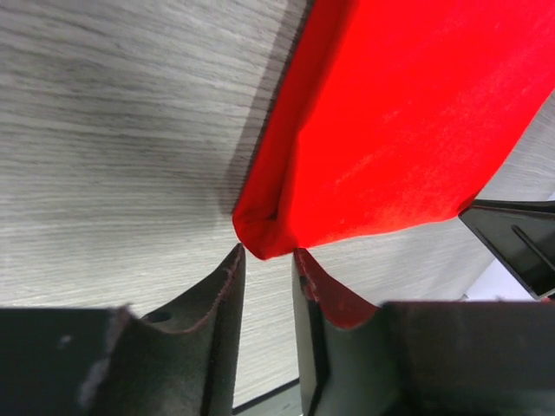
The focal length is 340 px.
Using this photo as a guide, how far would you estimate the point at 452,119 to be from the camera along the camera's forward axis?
19.0cm

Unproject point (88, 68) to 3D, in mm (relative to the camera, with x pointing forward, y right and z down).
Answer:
(91, -51, -38)

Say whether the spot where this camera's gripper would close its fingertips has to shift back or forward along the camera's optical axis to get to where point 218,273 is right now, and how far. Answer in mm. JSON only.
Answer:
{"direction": "back", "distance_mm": 42}

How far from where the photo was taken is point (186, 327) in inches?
2.45

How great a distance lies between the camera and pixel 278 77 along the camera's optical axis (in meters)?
0.13

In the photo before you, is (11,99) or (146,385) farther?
(11,99)

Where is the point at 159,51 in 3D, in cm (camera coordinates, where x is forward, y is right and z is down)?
(9.8, -3.4, -4.6)

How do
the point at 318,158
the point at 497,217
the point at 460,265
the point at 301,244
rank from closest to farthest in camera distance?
the point at 318,158, the point at 301,244, the point at 497,217, the point at 460,265

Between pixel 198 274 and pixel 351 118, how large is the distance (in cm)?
10.4

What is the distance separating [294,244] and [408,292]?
0.31m

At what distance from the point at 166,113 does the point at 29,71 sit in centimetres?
3.7

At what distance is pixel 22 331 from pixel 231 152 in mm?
110

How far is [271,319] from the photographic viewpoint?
24.8 cm

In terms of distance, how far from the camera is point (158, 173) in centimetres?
12.3

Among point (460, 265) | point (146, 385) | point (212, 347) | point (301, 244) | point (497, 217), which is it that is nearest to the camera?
point (146, 385)

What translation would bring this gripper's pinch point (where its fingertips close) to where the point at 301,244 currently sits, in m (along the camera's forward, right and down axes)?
(0.028, 0.015, 0.000)

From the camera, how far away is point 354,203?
0.18 m

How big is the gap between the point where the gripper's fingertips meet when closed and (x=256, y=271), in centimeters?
5.3

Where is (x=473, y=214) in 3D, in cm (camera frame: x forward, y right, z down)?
(26.5, 15.3, 0.4)

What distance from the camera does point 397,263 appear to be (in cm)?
33.5

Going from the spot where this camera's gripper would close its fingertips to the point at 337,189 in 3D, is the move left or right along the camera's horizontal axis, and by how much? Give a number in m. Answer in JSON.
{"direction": "right", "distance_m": 0.033}

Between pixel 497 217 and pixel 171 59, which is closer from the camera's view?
pixel 171 59

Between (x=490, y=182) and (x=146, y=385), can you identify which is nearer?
(x=146, y=385)

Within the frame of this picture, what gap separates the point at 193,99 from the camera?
11.3 cm

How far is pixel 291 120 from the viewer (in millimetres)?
138

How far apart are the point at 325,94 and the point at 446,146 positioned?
4.20 inches

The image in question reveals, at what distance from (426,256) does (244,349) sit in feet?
0.77
